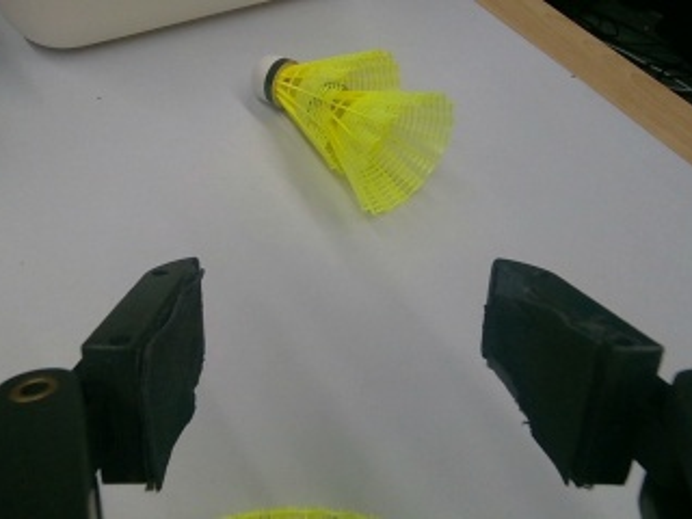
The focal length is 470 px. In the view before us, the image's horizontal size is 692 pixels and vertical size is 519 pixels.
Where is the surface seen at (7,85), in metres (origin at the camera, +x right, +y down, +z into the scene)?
(-0.191, -0.098, 0.247)

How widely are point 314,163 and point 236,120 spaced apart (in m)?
0.053

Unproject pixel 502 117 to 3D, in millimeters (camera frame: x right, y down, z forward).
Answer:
(100, -91, 311)

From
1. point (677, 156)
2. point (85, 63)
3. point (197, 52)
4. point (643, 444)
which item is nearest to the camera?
point (643, 444)

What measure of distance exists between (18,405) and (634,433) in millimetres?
88

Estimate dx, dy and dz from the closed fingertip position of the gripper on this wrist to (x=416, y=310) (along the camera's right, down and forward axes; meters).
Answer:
(0.034, 0.017, 0.112)

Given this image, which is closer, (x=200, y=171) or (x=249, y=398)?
(x=249, y=398)

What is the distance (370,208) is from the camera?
247 mm

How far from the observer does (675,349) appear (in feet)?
0.797

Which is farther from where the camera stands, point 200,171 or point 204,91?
point 204,91

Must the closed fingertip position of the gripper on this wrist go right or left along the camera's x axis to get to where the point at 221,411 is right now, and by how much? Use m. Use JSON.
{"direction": "left", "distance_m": 0.048}

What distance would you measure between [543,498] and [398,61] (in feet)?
0.872

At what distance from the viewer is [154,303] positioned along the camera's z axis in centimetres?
7.7

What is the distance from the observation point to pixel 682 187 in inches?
12.13

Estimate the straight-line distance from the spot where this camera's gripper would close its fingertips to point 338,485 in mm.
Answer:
104

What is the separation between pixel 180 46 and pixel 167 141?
8.2 centimetres

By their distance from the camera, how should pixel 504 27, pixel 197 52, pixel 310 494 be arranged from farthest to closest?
pixel 504 27 → pixel 197 52 → pixel 310 494

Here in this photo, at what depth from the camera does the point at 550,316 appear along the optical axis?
0.270 feet

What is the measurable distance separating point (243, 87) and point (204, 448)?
20.6cm

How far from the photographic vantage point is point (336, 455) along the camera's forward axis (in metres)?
0.184

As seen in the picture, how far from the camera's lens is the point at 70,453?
0.051 meters

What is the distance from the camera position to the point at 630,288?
0.844 feet

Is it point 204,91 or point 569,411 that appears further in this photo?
point 204,91

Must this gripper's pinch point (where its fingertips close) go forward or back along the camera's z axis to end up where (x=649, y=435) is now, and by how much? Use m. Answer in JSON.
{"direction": "back", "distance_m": 0.041}

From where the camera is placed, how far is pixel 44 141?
233 mm

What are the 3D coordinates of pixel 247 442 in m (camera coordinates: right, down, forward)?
(-0.038, 0.071, 0.180)

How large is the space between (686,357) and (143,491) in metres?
0.252
